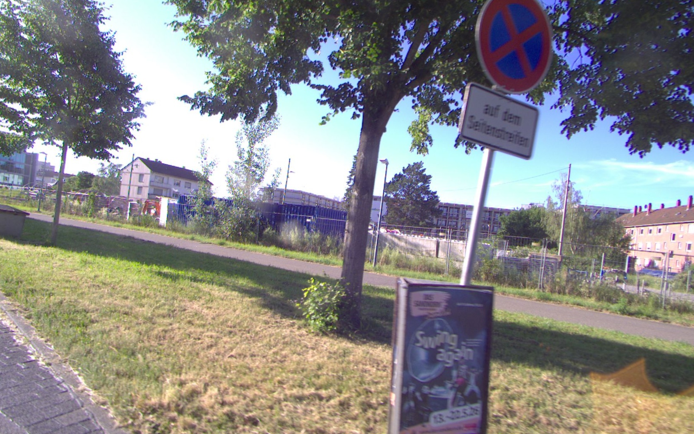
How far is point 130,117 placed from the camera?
39.0 feet

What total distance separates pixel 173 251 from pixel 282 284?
6.70 metres

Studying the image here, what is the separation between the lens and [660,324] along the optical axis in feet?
37.4

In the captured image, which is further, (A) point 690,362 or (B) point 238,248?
(B) point 238,248

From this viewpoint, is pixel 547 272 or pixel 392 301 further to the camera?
pixel 547 272

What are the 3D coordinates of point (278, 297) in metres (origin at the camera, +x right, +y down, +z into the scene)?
(-1.47, 1.66, 8.65)

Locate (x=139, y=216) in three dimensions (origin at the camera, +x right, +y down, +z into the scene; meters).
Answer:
(-13.97, -0.01, 27.05)

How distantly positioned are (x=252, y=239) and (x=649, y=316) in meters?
17.4

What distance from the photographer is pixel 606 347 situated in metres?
7.35

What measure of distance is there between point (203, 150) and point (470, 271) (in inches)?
681

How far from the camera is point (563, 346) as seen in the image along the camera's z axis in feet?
23.5

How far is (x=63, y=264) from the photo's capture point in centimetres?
861

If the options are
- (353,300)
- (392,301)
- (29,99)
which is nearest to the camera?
(353,300)

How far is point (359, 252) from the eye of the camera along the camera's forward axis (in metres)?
6.80

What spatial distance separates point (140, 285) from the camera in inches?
292

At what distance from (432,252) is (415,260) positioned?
5.52 feet

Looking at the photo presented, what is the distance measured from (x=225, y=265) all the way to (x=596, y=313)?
1145cm

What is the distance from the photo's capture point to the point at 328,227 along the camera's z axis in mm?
22378

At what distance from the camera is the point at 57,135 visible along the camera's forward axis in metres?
10.5

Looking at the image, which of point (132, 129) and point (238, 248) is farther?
point (238, 248)

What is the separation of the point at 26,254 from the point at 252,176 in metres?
15.4

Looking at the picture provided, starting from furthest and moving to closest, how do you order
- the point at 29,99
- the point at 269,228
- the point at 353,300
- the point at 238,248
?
the point at 269,228 > the point at 238,248 > the point at 29,99 > the point at 353,300

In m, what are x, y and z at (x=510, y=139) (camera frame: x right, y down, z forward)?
(0.98, -0.44, 2.47)
